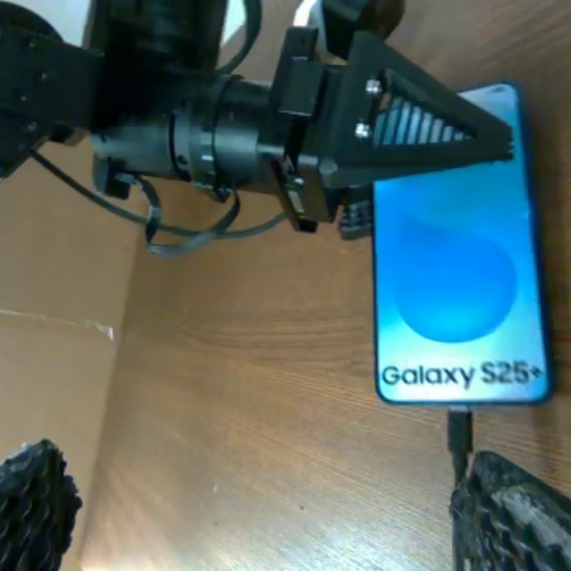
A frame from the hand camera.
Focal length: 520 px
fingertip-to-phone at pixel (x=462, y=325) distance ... 16.8 cm
